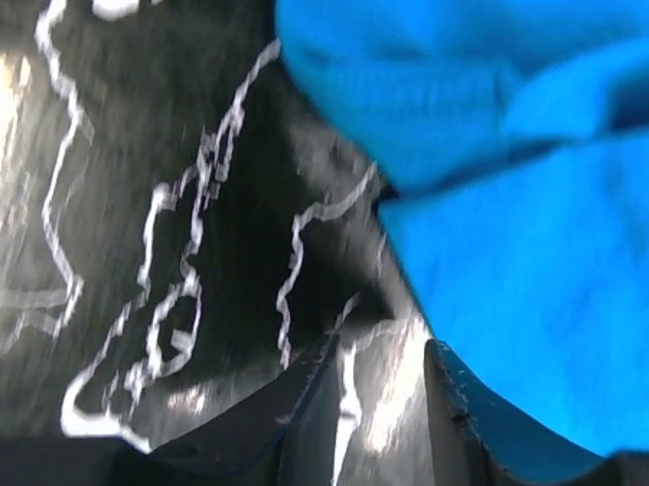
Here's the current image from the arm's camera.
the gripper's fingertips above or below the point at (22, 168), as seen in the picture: below
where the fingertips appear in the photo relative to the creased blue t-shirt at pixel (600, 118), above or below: below
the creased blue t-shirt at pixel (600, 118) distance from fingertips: 0.08 m
